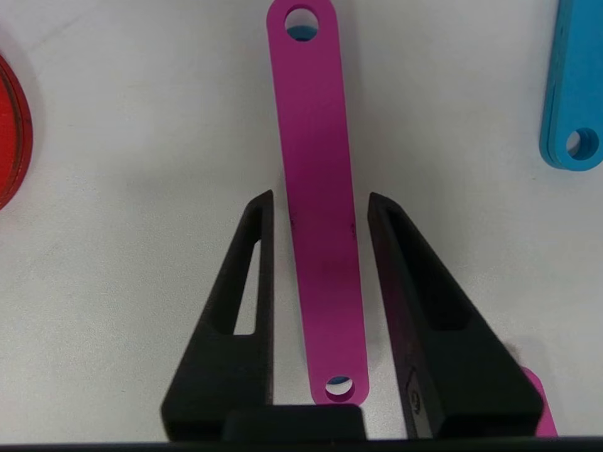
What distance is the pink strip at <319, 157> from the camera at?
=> About 11.9 cm.
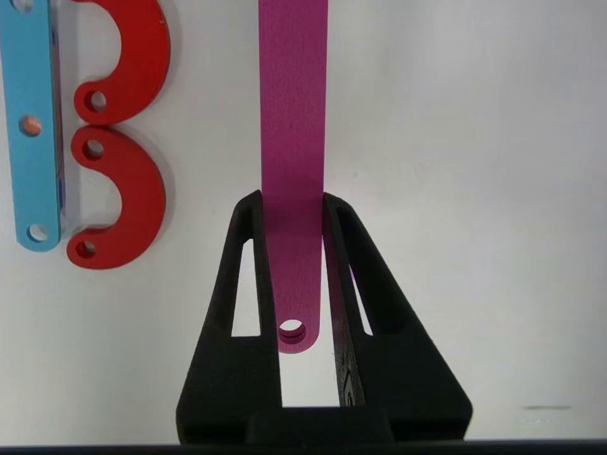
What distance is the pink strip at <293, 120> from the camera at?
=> About 11.7 cm.
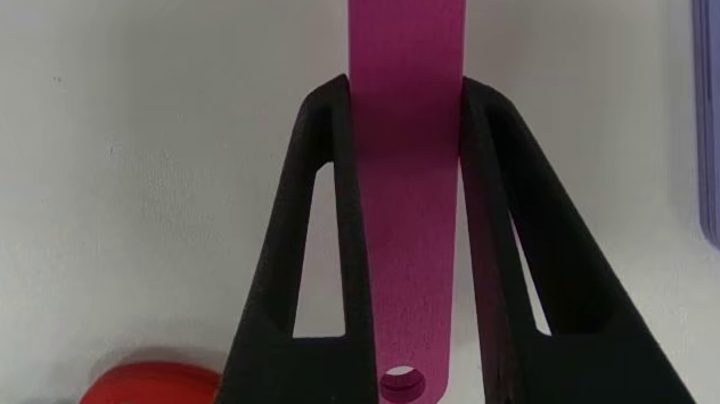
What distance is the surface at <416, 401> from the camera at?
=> About 14.0 cm.
